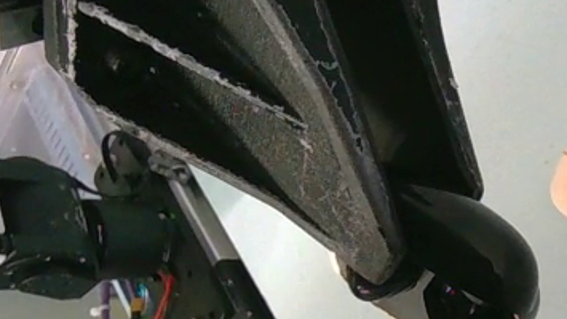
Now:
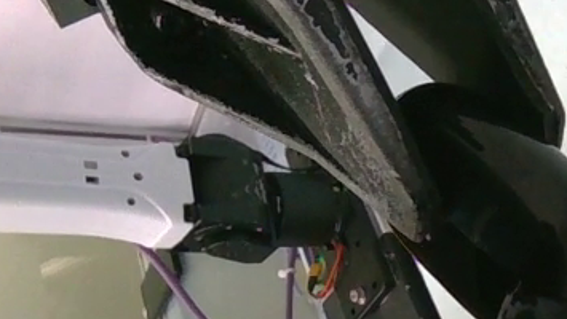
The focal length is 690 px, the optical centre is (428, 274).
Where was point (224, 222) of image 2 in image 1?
[43, 253]
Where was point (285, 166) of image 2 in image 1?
[97, 192]
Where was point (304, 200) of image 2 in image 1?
[127, 228]
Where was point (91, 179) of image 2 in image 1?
out of view
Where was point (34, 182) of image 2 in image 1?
out of view
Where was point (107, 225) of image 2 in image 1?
out of view
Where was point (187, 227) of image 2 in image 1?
out of view
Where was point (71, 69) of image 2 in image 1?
out of view
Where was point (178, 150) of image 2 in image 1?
out of view
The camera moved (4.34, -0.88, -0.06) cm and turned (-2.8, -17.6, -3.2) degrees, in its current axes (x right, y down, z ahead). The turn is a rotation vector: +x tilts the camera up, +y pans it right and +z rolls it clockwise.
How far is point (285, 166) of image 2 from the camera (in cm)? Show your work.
Same point in image 1: (97, 192)
Lens distortion: small
With the camera's turn undone = (97, 192) rotated by (2.8, 17.6, 3.2) degrees = (335, 155)
Shift in x = 335 - 285 = 50 px
Pixels from centre = 335 - 428 = -93 px
Depth = (focal length * move right - pixels from centre * move ahead) / shift = (690 * 4.34 - (-93) * (-0.06)) / 50 = (2994.6 - 5.58) / 50 = 2989.02 / 50 = 59.8 cm
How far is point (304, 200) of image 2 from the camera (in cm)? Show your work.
Same point in image 1: (127, 228)
Lens distortion: small
With the camera's turn undone = (127, 228) rotated by (2.8, 17.6, 3.2) degrees = (359, 189)
Shift in x = 359 - 304 = 55 px
Pixels from centre = 359 - 428 = -69 px
Depth = (focal length * move right - pixels from centre * move ahead) / shift = (690 * 4.34 - (-69) * (-0.06)) / 55 = (2994.6 - 4.14) / 55 = 2990.46 / 55 = 54.4 cm
